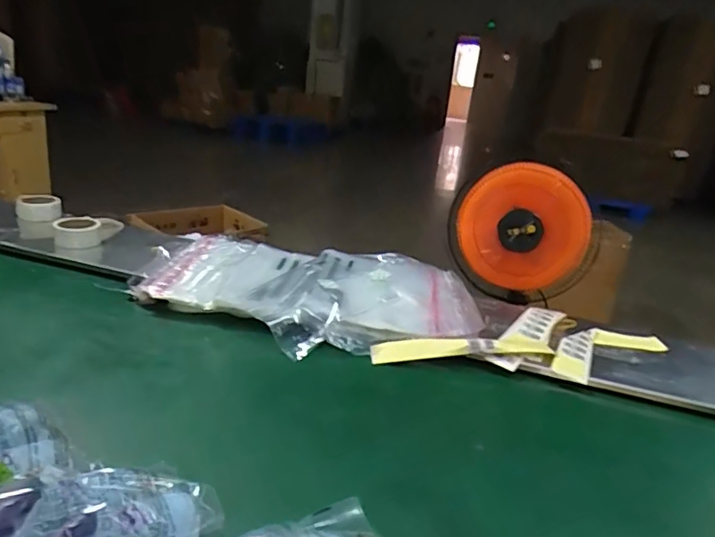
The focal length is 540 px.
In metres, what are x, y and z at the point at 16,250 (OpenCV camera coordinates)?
(-0.662, -0.035, 1.057)

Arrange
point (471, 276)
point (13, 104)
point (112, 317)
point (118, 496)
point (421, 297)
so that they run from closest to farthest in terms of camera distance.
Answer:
point (118, 496) < point (112, 317) < point (421, 297) < point (471, 276) < point (13, 104)

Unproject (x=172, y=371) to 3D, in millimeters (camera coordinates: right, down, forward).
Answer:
(-264, 147, 776)

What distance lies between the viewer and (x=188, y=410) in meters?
0.727

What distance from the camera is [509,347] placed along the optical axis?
0.898m

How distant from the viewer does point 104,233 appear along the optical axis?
1.181m

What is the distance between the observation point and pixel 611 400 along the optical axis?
2.736ft

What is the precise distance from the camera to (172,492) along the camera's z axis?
52.0cm

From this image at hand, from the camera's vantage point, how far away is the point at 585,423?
78.1 centimetres

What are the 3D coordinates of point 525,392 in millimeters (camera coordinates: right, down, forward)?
(258, 190, 835)

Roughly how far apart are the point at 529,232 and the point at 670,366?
0.372 metres

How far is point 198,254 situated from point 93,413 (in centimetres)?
44.8

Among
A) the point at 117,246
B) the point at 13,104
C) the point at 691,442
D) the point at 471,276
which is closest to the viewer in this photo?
the point at 691,442

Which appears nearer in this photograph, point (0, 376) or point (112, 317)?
point (0, 376)

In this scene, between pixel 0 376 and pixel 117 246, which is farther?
pixel 117 246

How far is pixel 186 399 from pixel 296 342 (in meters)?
0.197

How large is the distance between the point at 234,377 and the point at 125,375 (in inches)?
5.92

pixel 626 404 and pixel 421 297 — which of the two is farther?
pixel 421 297

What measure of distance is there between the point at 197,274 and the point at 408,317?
40.1 centimetres

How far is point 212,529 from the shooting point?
0.513m

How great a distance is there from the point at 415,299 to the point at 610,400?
363 mm

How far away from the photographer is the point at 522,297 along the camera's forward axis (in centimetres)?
123.3

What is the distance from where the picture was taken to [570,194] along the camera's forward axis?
1102mm
